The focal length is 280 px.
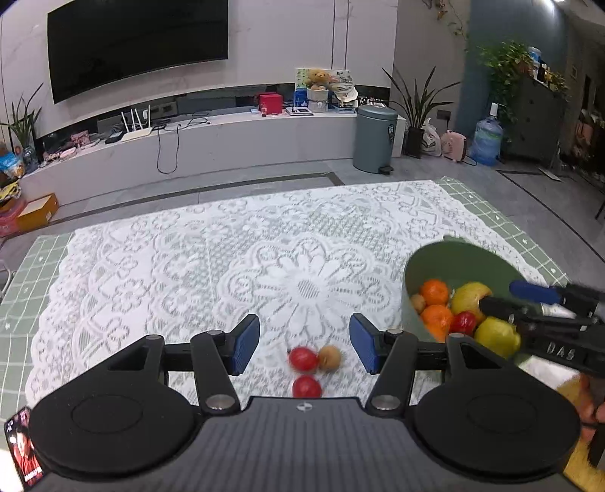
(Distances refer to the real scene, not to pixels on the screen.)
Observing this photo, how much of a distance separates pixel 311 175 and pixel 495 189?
1.374 meters

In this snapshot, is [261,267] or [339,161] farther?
[339,161]

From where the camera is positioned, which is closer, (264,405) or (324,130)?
(264,405)

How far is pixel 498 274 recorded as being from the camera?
0.327 m

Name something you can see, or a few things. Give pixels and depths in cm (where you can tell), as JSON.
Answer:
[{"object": "green checked tablecloth", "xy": [23, 288]}, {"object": "white lace cloth", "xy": [189, 273]}, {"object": "green bowl", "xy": [473, 261], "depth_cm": 34.9}, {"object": "phone", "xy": [23, 447]}, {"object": "grey bin", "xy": [374, 138], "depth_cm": 155.9}]

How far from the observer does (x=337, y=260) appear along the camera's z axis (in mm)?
438

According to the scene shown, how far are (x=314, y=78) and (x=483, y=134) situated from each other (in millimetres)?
1540

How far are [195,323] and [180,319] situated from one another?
0.022m

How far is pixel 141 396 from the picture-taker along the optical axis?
0.056m

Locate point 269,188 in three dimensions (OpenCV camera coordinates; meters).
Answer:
(-0.186, -0.349, 1.494)

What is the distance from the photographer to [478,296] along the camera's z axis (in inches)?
11.92

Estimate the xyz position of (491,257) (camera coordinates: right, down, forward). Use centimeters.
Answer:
(26.4, 0.6, 33.3)

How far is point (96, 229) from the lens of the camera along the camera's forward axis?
492mm

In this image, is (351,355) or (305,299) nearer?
(351,355)

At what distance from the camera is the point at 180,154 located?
4.927 ft

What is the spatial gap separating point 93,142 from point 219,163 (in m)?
0.927

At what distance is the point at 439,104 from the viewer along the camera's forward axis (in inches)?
62.71

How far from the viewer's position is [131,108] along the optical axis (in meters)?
1.400
